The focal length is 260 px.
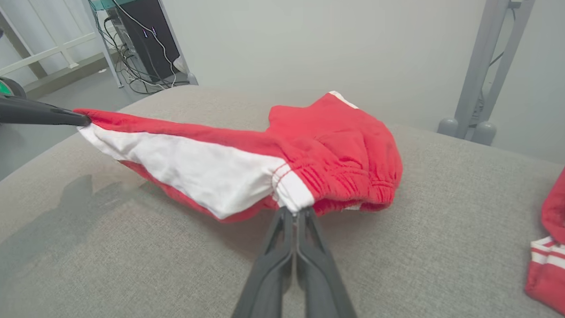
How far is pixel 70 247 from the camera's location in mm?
279

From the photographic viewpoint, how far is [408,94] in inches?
23.77

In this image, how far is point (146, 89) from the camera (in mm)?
1767

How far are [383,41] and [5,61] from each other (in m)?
2.461

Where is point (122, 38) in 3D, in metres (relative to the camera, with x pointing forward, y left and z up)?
(1.614, 0.939, 0.697)

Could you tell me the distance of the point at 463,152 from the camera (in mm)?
310

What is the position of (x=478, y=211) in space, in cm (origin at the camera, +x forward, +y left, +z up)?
(22.6, -17.7, -4.7)

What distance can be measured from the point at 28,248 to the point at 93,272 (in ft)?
0.406

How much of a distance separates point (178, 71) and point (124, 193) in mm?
1561

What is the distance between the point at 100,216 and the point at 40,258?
75 millimetres

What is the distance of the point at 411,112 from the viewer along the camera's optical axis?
24.52 inches

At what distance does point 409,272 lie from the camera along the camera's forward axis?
18.9cm

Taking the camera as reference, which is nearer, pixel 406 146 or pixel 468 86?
pixel 406 146

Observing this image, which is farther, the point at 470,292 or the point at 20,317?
the point at 20,317

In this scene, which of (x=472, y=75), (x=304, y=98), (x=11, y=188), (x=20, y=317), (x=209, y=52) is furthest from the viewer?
(x=209, y=52)

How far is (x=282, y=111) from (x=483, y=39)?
0.392 metres

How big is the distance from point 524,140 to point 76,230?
77.4cm

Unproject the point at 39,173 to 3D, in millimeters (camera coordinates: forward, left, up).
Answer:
(428, 400, -24)

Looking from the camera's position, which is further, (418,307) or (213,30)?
(213,30)

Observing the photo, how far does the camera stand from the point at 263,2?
71.2 centimetres

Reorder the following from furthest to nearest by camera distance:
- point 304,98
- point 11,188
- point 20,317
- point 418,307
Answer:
point 304,98 > point 11,188 > point 20,317 > point 418,307

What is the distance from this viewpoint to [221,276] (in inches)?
8.38

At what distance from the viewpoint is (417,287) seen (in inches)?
7.04
